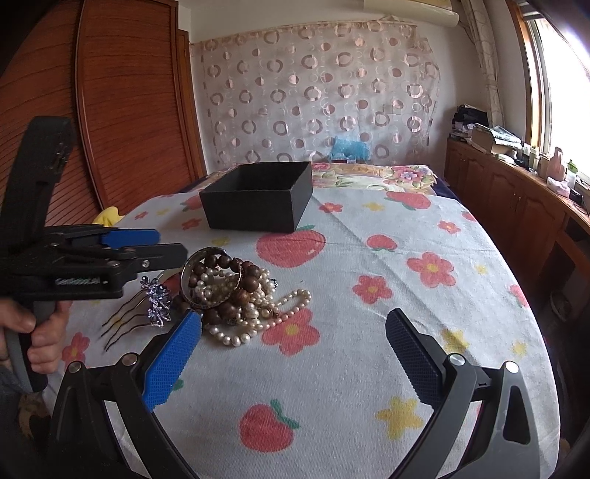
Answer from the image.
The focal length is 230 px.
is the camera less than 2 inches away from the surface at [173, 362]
No.

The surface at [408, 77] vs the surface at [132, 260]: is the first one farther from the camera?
Yes.

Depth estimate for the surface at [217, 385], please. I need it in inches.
Approx. 5 inches.

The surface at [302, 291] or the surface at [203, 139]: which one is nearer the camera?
The surface at [302, 291].

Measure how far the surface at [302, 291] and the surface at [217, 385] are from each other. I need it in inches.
Approx. 4 inches.

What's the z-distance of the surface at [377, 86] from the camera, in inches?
Approx. 60 inches.

